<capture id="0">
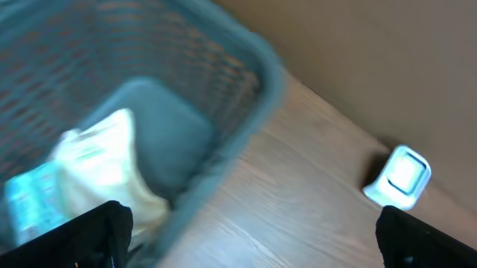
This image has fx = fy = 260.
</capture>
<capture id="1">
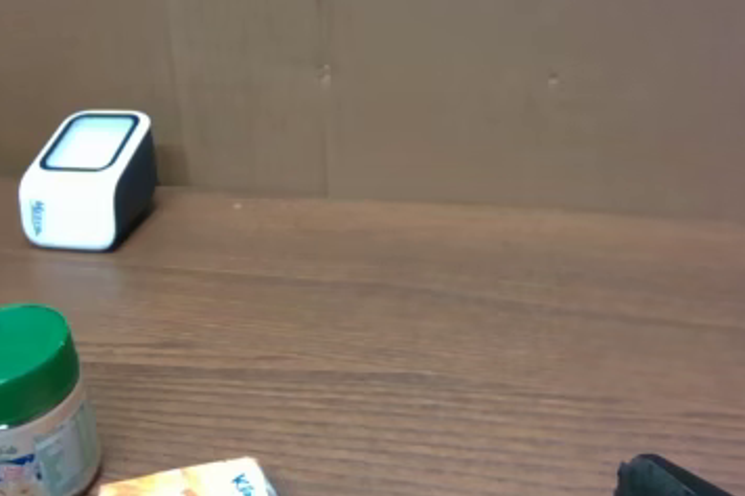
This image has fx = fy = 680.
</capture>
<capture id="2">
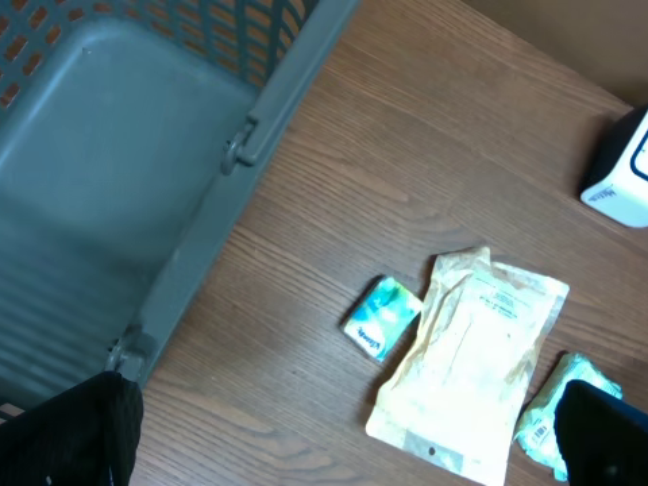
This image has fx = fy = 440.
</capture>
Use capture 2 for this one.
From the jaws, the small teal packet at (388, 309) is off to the right as seen in the photo.
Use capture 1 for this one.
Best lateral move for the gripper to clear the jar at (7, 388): right.
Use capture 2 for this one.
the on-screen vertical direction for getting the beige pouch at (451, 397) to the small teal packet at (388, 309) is up
